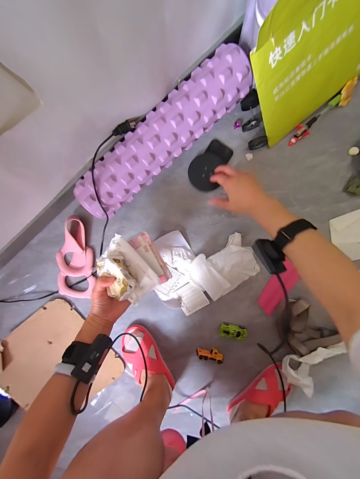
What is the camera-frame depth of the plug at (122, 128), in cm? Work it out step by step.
Edges: (112, 132), (136, 123)
Actual span across the line of sight ~ 5.5 cm
Span in pixels = sqrt((136 - 112)**2 + (132 - 123)**2) = 26 px
Focal length ~ 190 px
Distance = focal length * actual span / span in pixels = 190 * 5.5 / 26 = 40.2 cm
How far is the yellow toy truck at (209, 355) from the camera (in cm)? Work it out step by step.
Edges: (196, 351), (223, 357)
Actual span across the line of sight ~ 8.3 cm
Span in pixels = sqrt((223 - 196)**2 + (357 - 351)**2) = 28 px
Distance = focal length * actual span / span in pixels = 190 * 8.3 / 28 = 56.3 cm
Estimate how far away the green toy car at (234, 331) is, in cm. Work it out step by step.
Edges: (218, 328), (247, 334)
Actual span across the line of sight ~ 8.4 cm
Span in pixels = sqrt((247 - 218)**2 + (334 - 328)**2) = 30 px
Distance = focal length * actual span / span in pixels = 190 * 8.4 / 30 = 53.2 cm
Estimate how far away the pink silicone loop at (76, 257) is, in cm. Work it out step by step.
Edges: (72, 216), (77, 298)
Actual span across the line of sight ~ 23.0 cm
Span in pixels = sqrt((77 - 72)**2 + (298 - 216)**2) = 82 px
Distance = focal length * actual span / span in pixels = 190 * 23.0 / 82 = 53.3 cm
